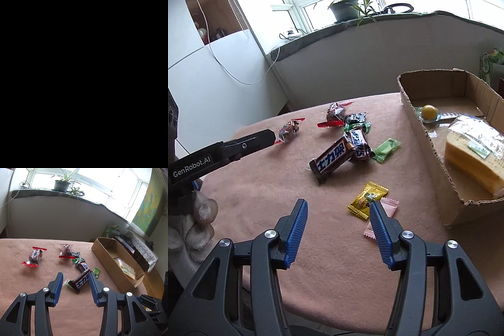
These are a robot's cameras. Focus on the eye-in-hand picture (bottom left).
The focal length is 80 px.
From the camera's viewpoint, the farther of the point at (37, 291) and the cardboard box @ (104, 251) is the cardboard box @ (104, 251).
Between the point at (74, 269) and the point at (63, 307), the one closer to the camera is the point at (63, 307).
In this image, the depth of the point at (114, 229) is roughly 90.6 centimetres.
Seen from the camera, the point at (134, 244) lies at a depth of 112.5 centimetres.
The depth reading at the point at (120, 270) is 24.0 centimetres.
